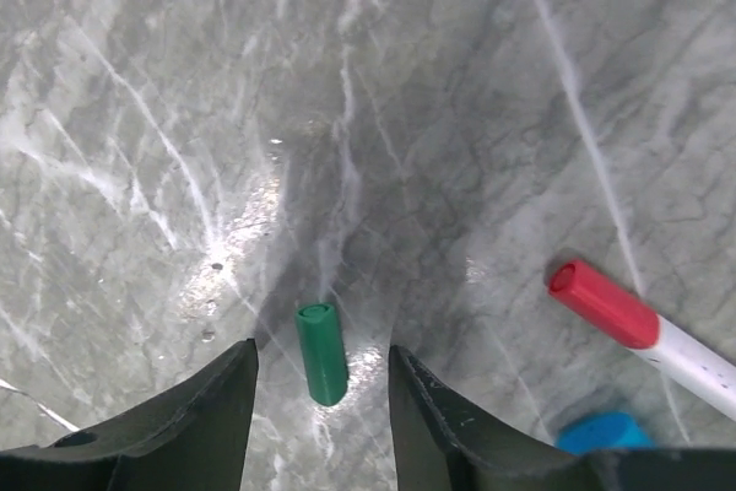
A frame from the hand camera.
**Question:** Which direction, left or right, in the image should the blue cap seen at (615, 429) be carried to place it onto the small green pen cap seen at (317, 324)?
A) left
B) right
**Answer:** A)

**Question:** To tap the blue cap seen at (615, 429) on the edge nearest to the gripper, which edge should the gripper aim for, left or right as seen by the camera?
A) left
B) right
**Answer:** A)

